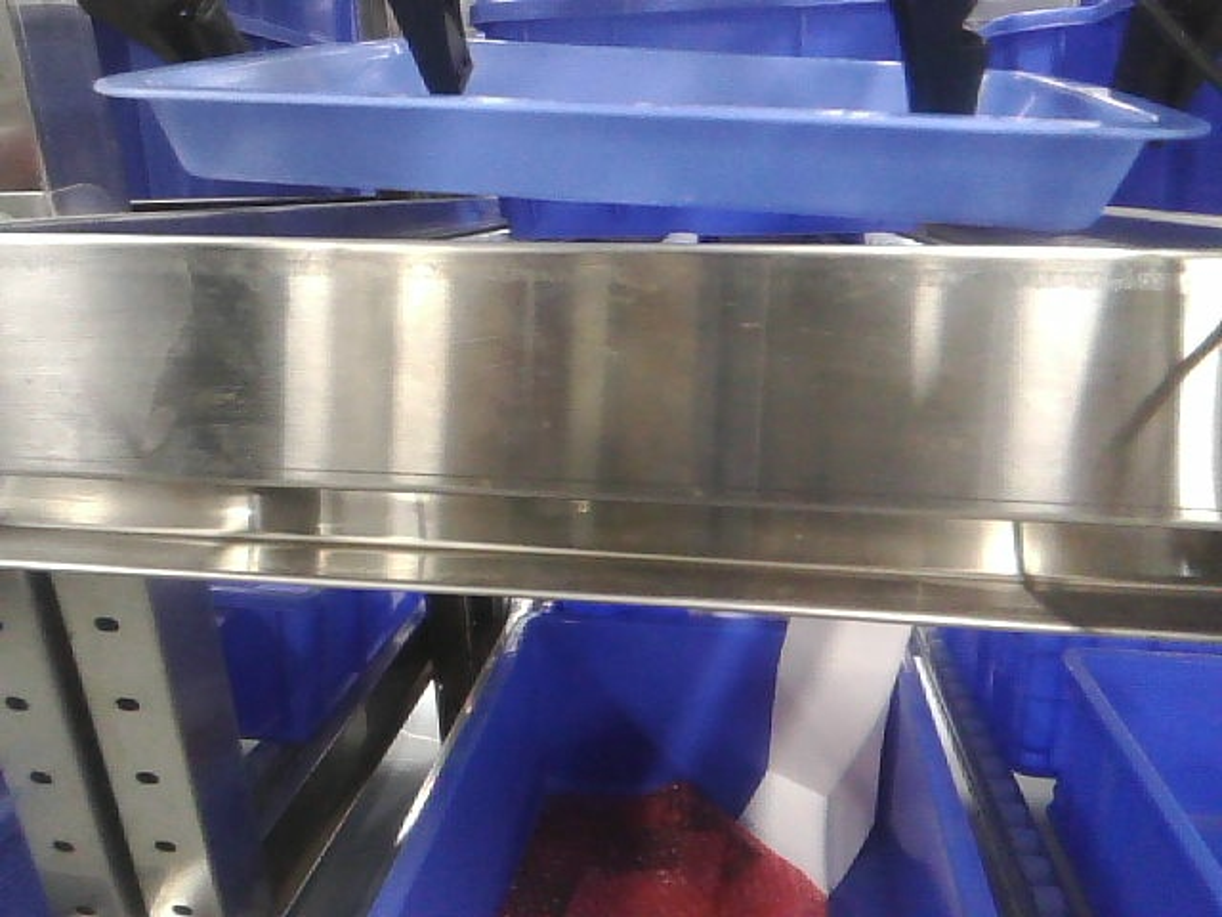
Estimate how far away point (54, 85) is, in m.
0.39
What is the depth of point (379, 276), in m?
0.25
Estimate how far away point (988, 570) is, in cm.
27.8
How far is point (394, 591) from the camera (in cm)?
27.3
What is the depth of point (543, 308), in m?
0.24
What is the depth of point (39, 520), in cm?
31.6
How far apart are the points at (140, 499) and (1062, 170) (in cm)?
29.6
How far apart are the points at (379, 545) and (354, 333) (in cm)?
7.9
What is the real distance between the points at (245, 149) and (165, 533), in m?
0.13
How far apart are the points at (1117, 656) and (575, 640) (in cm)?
48.8
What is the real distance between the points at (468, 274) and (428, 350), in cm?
2.3
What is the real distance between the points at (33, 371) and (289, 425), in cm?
7.8
